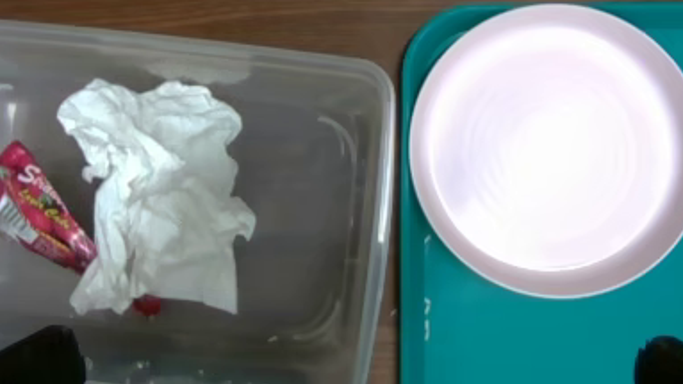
<question>from the fingertips, is the tissue under 63 cm away
Reply YES or NO.</question>
<answer>YES</answer>
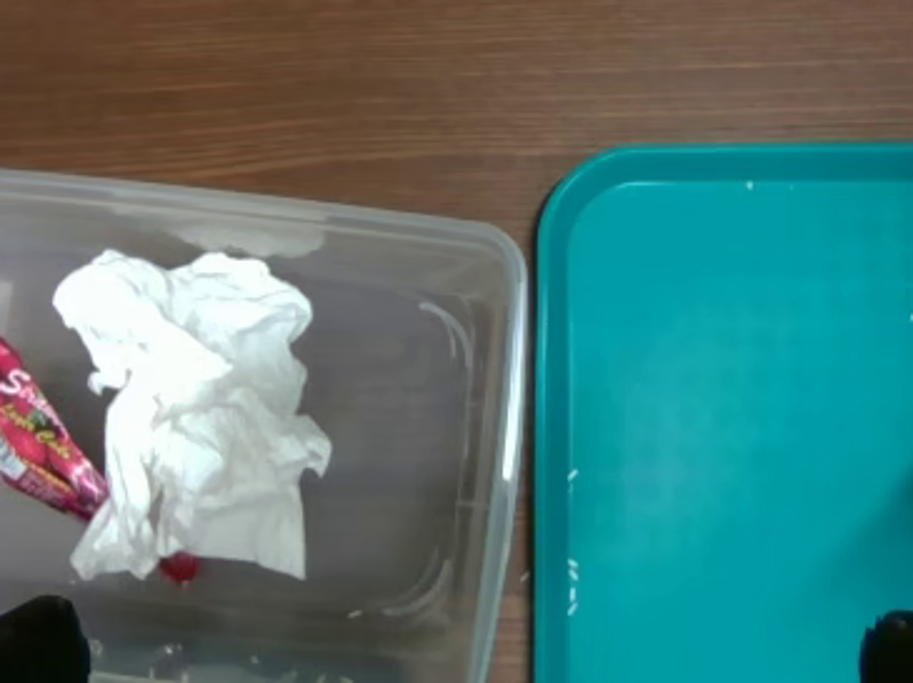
<question>from the fingertips, is the crumpled napkin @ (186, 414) under 55 cm away
Reply YES or NO.</question>
<answer>YES</answer>
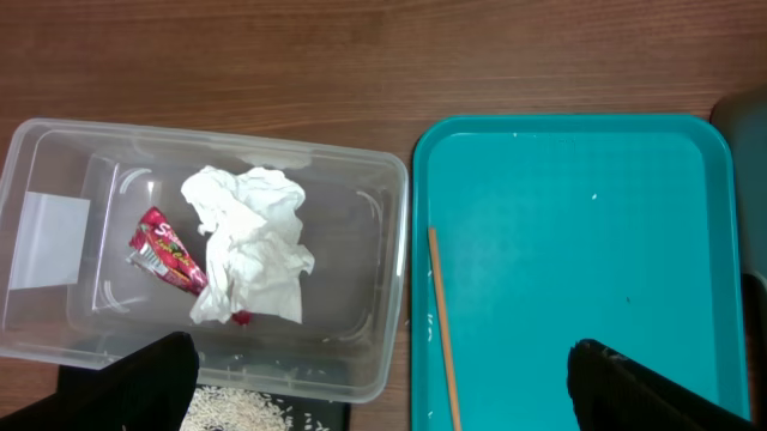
<question>from the fingertips, is the white napkin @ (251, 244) under 10 cm away
Reply YES or NO.</question>
<answer>NO</answer>
